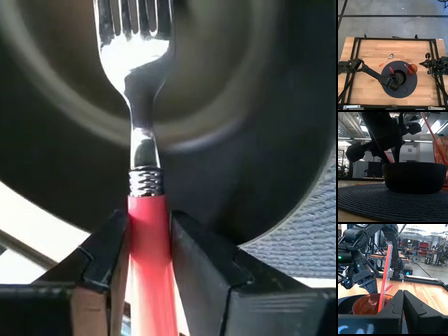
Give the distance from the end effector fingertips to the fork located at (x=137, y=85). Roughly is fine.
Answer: 5 cm
